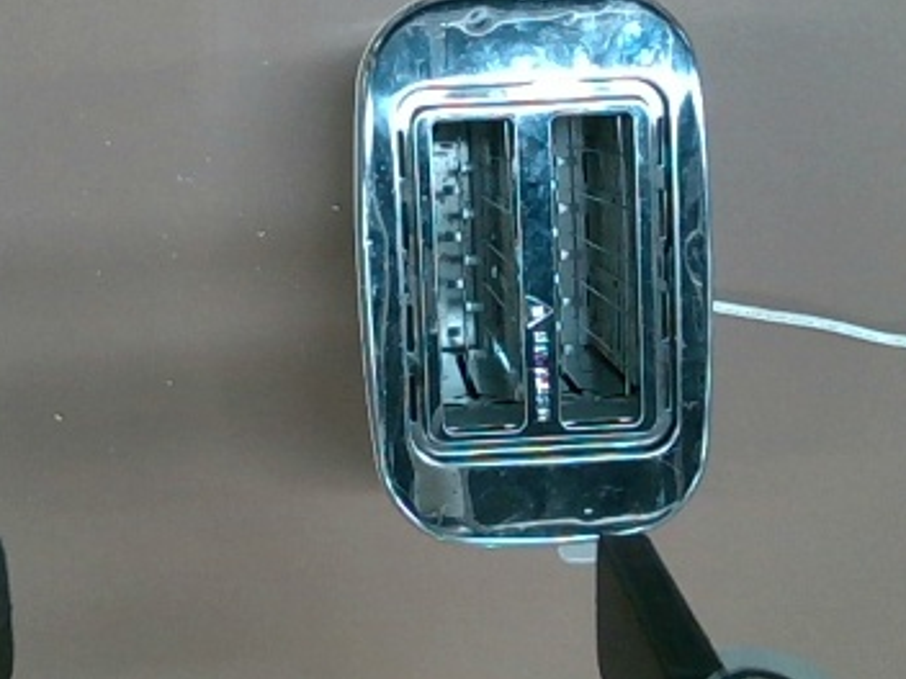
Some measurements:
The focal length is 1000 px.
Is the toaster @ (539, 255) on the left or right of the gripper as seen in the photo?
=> right
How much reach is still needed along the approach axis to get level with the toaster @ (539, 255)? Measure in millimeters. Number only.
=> 274
